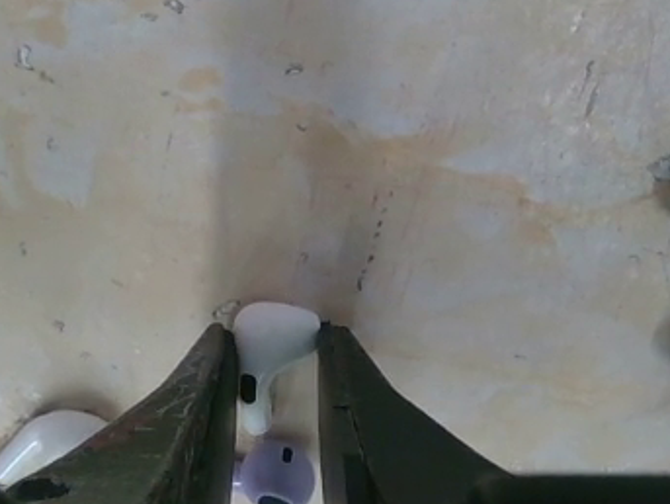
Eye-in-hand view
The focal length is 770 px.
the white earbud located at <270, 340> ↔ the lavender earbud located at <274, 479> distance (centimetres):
3
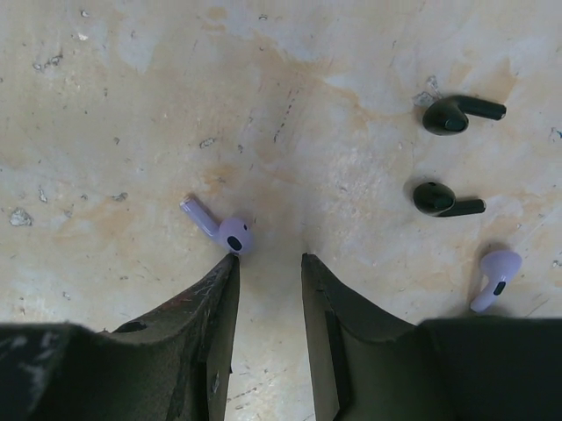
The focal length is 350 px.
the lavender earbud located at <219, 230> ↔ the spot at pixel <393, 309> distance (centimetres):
9
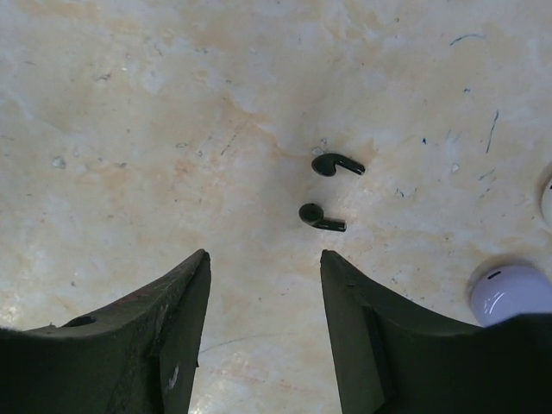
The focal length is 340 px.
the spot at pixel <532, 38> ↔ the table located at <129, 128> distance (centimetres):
24
